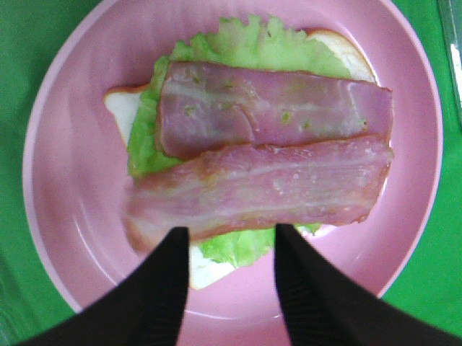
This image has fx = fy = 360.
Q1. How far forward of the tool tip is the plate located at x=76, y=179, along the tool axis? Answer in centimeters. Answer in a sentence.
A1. The approach-axis offset between the TCP and the plate located at x=76, y=179 is 5.0 cm.

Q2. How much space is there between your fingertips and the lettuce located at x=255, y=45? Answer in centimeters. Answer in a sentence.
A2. The distance from the fingertips to the lettuce located at x=255, y=45 is 9.1 cm.

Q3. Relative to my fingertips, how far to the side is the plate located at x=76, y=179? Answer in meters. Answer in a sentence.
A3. Taken left-right from the claw, the plate located at x=76, y=179 is located 0.070 m left.

